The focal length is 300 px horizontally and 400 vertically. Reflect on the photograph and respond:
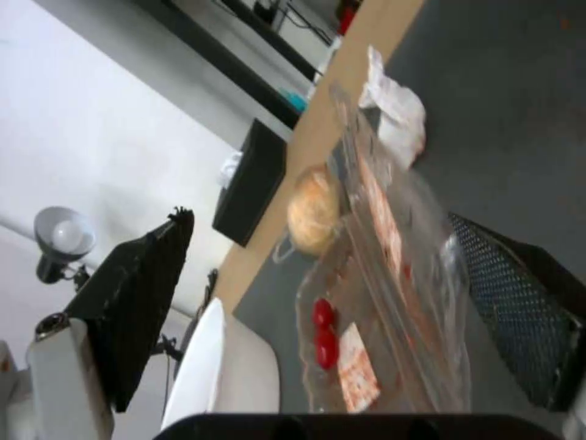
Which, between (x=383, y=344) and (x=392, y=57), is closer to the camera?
(x=383, y=344)

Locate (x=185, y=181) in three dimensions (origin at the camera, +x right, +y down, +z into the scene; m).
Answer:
(-0.302, -0.078, 0.814)

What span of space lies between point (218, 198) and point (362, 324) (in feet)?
2.109

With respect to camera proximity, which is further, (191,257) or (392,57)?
(191,257)

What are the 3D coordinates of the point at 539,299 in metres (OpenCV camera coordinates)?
(0.063, 0.015, 0.075)

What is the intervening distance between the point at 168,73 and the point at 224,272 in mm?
434

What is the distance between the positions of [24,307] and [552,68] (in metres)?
1.167

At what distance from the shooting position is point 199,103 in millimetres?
801

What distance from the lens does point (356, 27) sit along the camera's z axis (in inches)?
23.40

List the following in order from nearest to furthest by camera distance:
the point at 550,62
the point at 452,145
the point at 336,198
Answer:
1. the point at 550,62
2. the point at 452,145
3. the point at 336,198

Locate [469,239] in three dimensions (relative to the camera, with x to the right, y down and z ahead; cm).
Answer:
(6.2, 0.5, 10.4)

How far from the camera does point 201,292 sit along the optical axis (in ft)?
3.318

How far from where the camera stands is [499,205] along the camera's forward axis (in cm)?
20.6

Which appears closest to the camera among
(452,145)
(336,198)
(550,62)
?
(550,62)

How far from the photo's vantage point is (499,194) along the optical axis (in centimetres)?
20.9

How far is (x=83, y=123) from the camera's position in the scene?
0.725 m

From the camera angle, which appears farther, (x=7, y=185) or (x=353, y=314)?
(x=7, y=185)

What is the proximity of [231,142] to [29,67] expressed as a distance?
1.501 ft

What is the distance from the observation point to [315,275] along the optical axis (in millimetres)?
359

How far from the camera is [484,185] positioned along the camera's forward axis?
0.726ft

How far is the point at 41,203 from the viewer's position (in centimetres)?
82.2

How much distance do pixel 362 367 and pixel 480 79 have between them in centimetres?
21.6

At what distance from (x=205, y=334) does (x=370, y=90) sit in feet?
1.180
